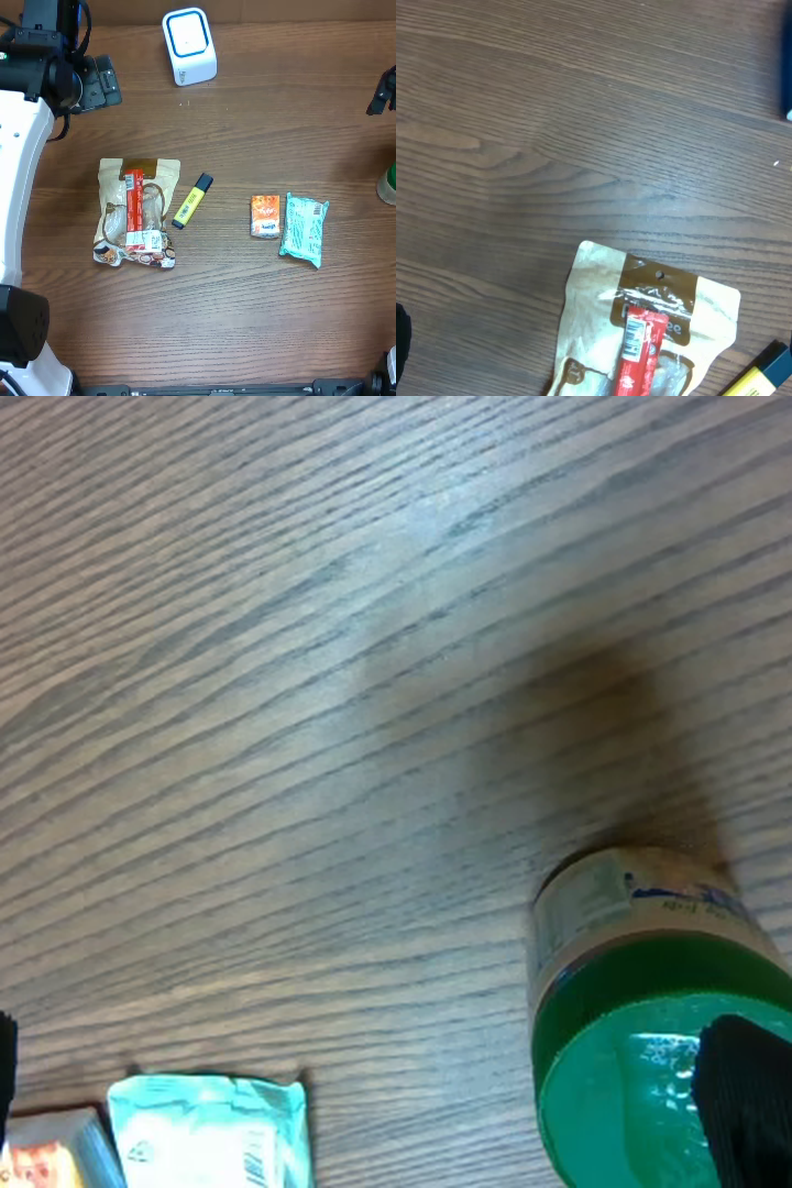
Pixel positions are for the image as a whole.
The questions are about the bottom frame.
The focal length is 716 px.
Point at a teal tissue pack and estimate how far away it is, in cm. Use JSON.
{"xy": [207, 1134], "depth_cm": 26.6}
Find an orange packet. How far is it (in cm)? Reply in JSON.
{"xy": [46, 1154], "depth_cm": 27.2}
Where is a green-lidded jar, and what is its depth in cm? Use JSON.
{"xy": [663, 1036], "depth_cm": 13.4}
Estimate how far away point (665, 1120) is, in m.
0.135
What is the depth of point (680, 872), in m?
0.194
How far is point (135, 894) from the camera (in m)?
0.261
